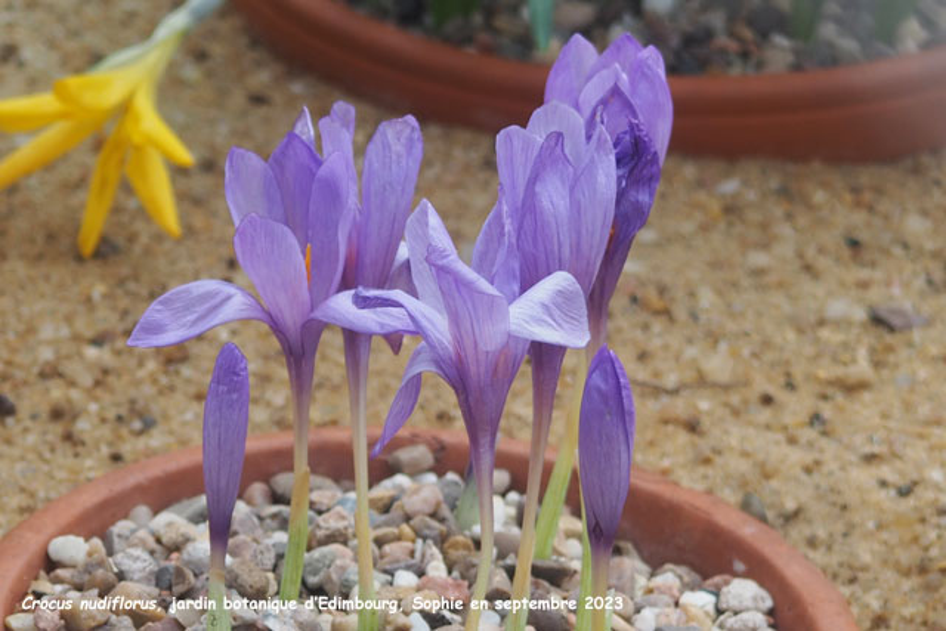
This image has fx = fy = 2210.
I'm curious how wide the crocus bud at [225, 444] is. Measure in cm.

0.9 cm

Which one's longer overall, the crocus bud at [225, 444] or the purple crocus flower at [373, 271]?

The purple crocus flower

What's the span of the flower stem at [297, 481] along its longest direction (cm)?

5.7 cm

